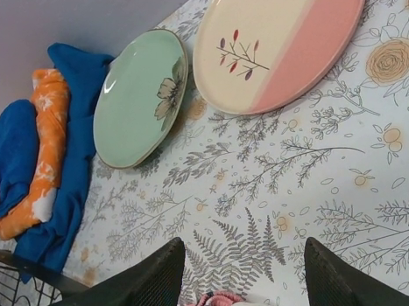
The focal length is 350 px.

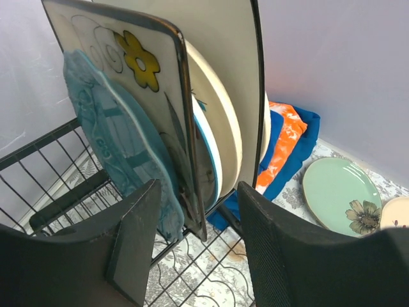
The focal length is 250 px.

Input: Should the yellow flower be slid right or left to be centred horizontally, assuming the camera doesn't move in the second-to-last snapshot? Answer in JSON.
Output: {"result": "left"}
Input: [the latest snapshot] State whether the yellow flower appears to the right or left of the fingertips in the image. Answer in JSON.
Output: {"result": "left"}
